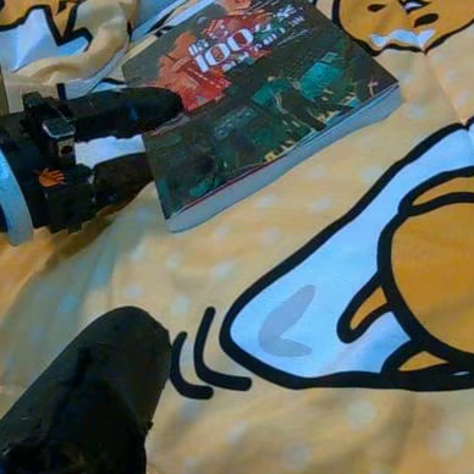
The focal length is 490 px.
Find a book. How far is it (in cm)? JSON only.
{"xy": [271, 80], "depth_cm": 29.7}
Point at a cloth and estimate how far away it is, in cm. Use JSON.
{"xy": [345, 296], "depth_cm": 20.1}
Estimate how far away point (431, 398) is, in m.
0.17
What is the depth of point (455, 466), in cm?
15.8
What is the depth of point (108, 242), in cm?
27.7
